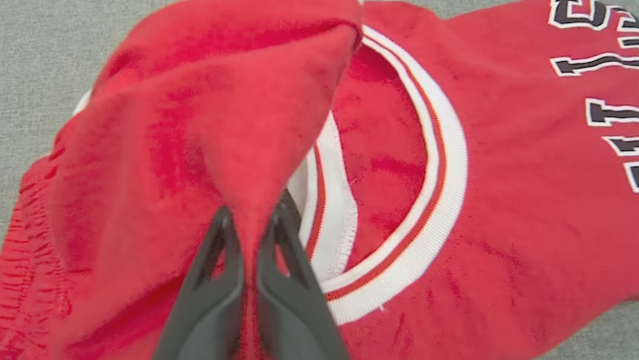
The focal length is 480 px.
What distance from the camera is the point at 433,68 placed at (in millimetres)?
222

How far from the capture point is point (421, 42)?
0.755ft

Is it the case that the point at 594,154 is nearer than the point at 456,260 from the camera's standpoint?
No

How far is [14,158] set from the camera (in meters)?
0.211

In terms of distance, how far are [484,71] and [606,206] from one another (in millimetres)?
71

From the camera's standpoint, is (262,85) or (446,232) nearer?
(262,85)

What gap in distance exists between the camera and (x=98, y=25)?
0.834 ft

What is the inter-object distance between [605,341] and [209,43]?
196mm

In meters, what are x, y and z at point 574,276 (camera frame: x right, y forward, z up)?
(0.091, 0.188, -0.035)

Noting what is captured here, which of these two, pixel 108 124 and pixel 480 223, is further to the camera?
pixel 480 223

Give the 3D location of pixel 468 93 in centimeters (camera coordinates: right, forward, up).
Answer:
(6.2, 21.5, 3.7)

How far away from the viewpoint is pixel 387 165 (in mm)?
202

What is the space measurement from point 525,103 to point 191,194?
167 mm

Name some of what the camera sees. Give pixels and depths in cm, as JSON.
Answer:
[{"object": "jersey", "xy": [560, 190], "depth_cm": 20.3}, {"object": "shorts", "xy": [183, 122], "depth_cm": 10.0}]

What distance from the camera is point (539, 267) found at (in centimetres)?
18.8

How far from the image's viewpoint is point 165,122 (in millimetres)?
100

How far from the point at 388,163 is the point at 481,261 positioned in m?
0.051

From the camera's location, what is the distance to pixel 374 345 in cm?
17.3
